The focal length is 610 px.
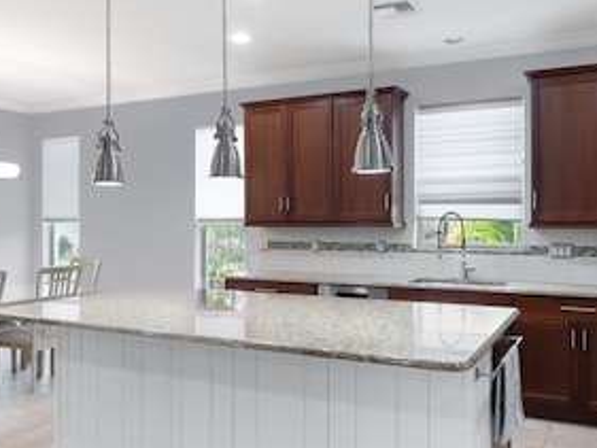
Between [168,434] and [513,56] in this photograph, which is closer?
[168,434]

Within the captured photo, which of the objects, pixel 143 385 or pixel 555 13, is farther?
pixel 555 13

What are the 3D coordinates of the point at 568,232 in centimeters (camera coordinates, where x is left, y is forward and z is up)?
(-201, 454, -6)

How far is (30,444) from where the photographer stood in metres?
3.75

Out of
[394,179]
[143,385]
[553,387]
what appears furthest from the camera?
[394,179]

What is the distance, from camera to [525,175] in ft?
15.3

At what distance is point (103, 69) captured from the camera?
18.6 ft

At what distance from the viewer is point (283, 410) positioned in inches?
105

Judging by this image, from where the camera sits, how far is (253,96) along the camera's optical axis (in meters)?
5.84

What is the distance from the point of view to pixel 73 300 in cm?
334

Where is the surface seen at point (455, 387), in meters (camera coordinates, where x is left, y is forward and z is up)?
(-0.59, 2.30, -0.61)

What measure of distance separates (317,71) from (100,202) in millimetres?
2968

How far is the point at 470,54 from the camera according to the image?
4.84 m

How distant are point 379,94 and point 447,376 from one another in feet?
10.1

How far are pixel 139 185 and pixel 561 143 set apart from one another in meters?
4.21

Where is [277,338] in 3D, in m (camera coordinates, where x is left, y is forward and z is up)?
(0.08, 2.29, -0.42)

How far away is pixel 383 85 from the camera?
508cm

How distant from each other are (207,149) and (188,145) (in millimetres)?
202

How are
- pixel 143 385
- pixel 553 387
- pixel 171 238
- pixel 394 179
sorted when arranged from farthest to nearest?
pixel 171 238, pixel 394 179, pixel 553 387, pixel 143 385

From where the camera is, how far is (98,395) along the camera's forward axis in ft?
10.4

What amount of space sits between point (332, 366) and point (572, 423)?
2350 mm

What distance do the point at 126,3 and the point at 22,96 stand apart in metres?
3.56

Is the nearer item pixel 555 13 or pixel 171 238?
pixel 555 13
